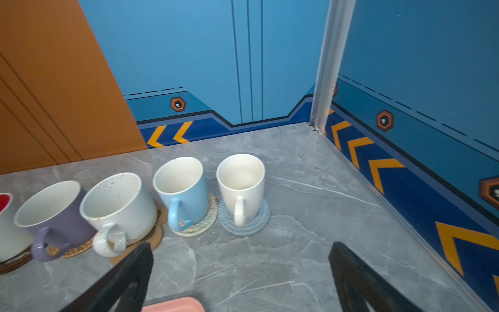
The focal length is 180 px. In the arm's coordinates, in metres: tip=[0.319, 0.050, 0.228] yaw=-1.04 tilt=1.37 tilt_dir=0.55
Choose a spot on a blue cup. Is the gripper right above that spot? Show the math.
Blue cup: pixel (179, 180)
Where the gripper would land: below the picture
Error right in the picture: about -0.137 m
Error up in the picture: about 0.197 m
Picture right, in the arm's axes = (cos(yaw), sin(yaw)) = (cos(-1.04), sin(-1.04)) = (0.506, -0.862)
Picture up, in the arm's axes = (-sin(yaw), cos(yaw)) = (0.862, 0.506)
Move = error right * picture right + error up * picture up = -0.137 * (0.506, -0.862) + 0.197 * (0.862, 0.506) = (0.100, 0.218) m
Goal = tip + move = (0.319, 0.050) + (0.100, 0.218) = (0.419, 0.268) m
Distance to move = sqrt(0.100^2 + 0.218^2) = 0.240 m
Lined up (within 0.02 m)? 0.240 >= 0.02, so no
